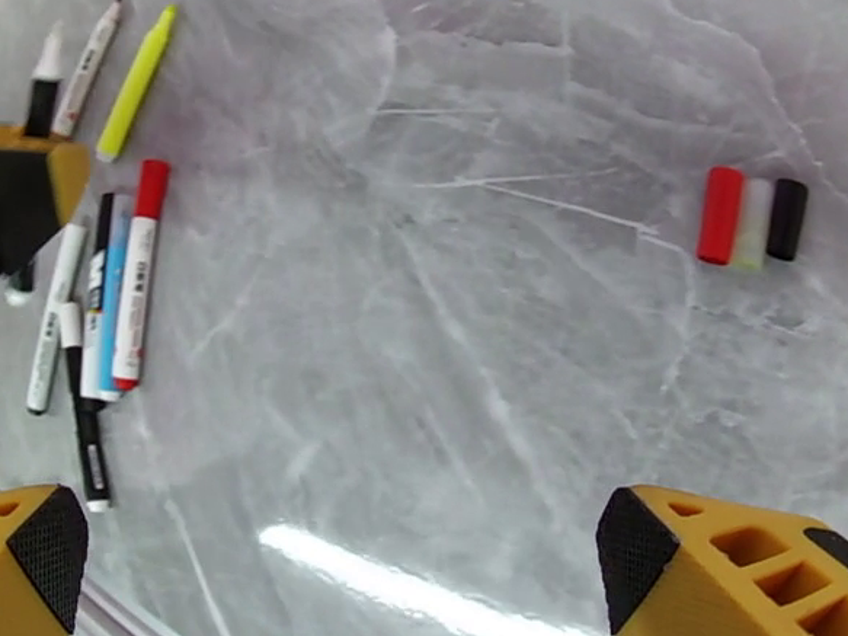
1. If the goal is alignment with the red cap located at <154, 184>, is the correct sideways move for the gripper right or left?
left
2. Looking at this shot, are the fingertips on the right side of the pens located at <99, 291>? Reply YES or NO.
YES
